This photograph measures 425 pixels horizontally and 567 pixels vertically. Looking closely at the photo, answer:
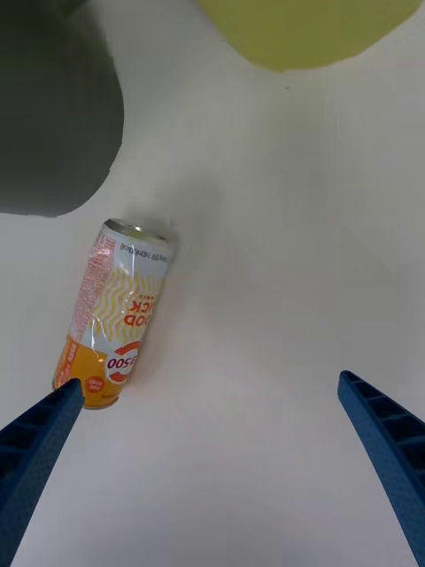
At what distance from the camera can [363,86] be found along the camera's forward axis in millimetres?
212

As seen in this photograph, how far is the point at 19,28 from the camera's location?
0.189 metres

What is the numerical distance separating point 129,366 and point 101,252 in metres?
0.086

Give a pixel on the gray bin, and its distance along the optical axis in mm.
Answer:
[49, 116], 219 mm

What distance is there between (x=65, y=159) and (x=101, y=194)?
0.161 feet

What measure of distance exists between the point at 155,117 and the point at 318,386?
23.2 centimetres

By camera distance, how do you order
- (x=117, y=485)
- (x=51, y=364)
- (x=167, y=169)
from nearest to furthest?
(x=167, y=169)
(x=117, y=485)
(x=51, y=364)

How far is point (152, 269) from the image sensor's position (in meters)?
0.233

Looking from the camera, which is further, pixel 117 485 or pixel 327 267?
pixel 117 485

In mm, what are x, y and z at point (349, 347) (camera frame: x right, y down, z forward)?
(86, 40, 216)

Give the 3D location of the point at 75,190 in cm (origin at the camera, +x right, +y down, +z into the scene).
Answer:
(-11.0, -7.6, 28.0)

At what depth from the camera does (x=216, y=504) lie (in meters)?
0.254

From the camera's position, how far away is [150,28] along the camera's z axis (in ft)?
0.895

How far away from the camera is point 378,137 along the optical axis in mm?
209

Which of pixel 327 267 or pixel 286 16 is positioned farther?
pixel 327 267

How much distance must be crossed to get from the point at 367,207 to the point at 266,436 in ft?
0.540

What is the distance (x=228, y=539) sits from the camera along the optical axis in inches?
9.85

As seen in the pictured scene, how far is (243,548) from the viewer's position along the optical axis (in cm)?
24.6

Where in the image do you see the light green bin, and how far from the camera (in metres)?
(302,31), 0.186 metres
